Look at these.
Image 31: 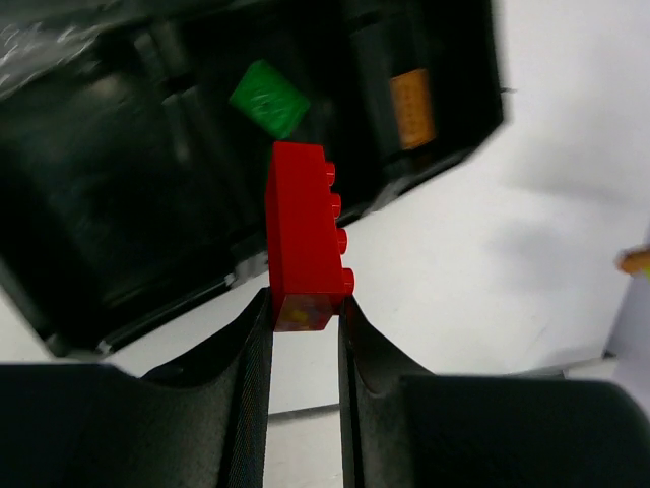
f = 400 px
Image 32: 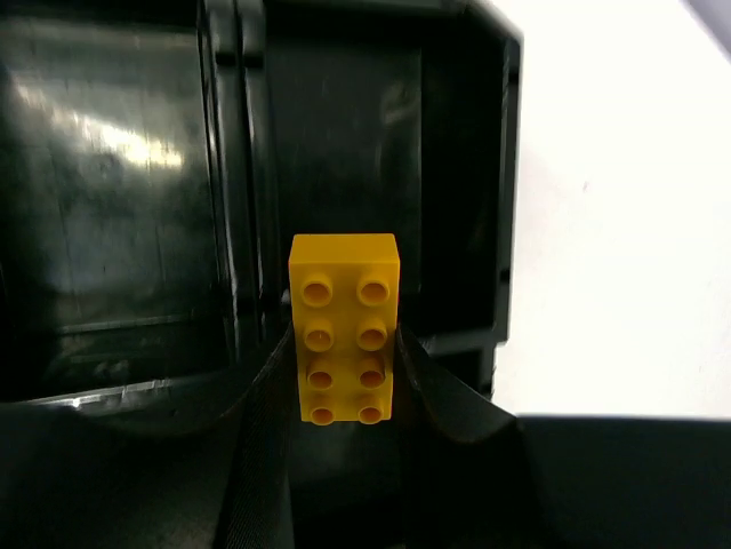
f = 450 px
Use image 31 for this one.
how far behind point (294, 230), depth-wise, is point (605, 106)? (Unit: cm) 36.7
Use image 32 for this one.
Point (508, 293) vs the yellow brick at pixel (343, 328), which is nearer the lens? yellow brick at pixel (343, 328)
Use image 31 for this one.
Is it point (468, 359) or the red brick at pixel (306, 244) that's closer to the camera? red brick at pixel (306, 244)
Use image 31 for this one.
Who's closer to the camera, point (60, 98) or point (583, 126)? point (60, 98)
